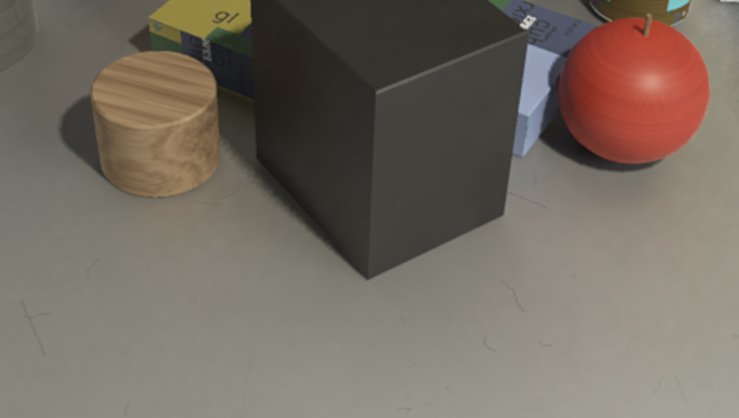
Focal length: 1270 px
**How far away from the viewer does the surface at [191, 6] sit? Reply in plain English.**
I'd estimate 61.0 cm.

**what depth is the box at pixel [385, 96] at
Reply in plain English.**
It's 45.8 cm away.

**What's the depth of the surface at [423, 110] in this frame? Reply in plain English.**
About 47.5 cm.

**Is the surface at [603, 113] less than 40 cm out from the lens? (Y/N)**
N

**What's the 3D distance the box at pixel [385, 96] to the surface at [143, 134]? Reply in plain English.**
Roughly 12.3 cm in a straight line.

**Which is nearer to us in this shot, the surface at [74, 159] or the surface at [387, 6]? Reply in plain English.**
The surface at [387, 6].

